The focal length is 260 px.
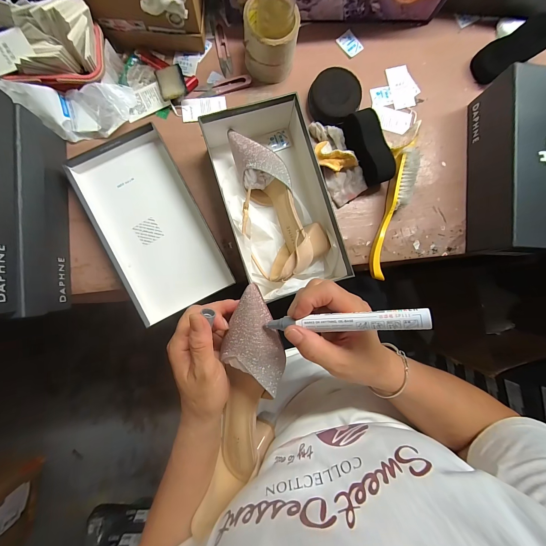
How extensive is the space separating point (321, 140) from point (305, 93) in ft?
0.295

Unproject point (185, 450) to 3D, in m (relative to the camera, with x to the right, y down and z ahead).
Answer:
(-0.090, 0.181, 0.263)

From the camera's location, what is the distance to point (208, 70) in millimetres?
470

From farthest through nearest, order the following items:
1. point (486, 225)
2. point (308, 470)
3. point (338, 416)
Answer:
point (486, 225)
point (338, 416)
point (308, 470)

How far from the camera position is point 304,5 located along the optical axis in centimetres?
44.4

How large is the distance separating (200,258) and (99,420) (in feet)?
3.604

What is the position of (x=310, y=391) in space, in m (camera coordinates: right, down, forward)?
(0.051, 0.161, 0.350)

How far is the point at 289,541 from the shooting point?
192 mm

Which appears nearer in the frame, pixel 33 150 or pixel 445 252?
pixel 33 150

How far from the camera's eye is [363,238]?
479 mm

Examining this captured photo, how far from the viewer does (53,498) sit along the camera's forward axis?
1.019 metres

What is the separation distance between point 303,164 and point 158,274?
1.069ft

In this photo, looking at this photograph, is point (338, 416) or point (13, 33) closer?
point (338, 416)

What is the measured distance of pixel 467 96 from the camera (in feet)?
1.616

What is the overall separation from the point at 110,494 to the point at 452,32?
176.0cm

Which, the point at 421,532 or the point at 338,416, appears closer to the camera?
the point at 421,532

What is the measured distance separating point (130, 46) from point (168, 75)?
0.088 metres

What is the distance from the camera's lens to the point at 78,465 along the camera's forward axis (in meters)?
1.044

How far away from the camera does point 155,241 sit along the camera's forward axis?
1.486 ft

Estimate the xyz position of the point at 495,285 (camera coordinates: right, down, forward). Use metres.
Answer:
(0.895, 0.049, 1.035)

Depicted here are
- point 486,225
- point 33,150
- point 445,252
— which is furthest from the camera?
point 445,252

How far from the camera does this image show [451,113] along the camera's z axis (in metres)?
0.495

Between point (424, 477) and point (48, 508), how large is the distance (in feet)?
4.924
